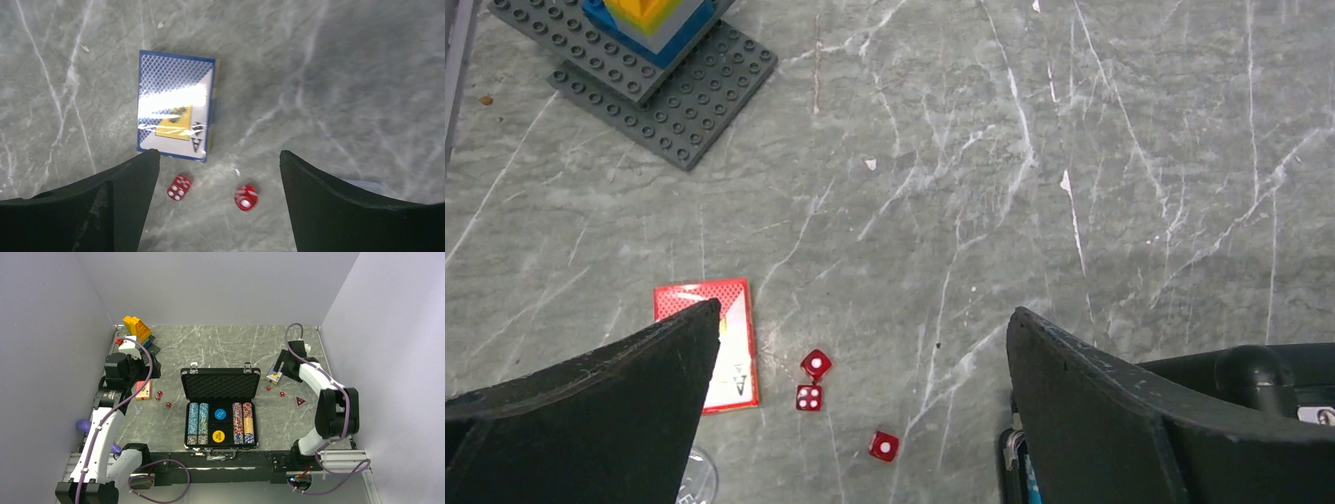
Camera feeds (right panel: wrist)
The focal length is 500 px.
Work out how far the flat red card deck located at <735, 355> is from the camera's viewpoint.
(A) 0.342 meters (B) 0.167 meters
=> (A)
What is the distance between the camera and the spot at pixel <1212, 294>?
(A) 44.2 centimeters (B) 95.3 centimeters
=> (A)
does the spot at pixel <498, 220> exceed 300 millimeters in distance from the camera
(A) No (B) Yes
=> (B)
